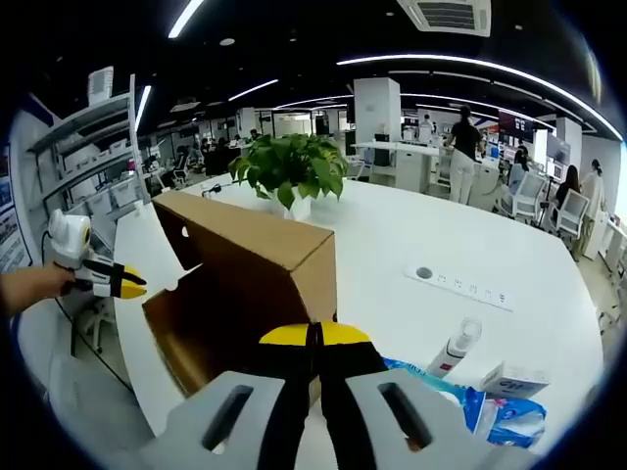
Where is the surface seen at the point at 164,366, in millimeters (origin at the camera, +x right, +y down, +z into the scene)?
(-264, 238, 229)

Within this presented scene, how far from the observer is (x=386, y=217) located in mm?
683

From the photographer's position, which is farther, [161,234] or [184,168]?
[184,168]

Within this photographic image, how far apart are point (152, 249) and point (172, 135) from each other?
6448 mm

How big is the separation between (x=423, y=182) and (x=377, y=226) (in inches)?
110.63

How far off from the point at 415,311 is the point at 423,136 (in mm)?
5331

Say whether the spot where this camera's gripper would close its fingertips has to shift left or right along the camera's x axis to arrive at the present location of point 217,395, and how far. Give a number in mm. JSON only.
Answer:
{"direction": "left", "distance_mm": 42}

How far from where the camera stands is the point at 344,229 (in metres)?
0.628

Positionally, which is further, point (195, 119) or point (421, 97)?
point (195, 119)

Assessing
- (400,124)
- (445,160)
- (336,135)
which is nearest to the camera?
(445,160)

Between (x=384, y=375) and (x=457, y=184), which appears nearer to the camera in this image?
(x=384, y=375)

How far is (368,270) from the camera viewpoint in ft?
1.478

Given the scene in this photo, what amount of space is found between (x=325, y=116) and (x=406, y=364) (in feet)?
21.721

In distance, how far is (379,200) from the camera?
0.824 meters

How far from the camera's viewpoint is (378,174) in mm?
4242

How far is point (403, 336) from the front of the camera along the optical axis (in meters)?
0.290

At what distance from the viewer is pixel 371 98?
178.92 inches

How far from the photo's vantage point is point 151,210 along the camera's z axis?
1019 mm

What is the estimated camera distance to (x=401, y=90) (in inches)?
190.35

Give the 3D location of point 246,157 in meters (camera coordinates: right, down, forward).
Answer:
(-0.216, -0.236, 0.603)

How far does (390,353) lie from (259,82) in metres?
6.244

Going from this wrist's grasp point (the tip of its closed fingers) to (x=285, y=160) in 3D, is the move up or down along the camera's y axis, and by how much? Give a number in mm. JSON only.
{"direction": "up", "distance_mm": 249}

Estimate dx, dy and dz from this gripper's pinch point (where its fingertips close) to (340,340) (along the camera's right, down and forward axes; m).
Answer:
(0.001, -0.004, -0.041)

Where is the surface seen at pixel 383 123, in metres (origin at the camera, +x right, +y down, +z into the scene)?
(1.814, -2.830, 4.697)

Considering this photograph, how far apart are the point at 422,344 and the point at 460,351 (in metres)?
0.117

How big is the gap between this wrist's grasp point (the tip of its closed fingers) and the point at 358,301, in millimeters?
270

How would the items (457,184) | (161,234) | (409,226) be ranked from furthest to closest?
(457,184) → (161,234) → (409,226)
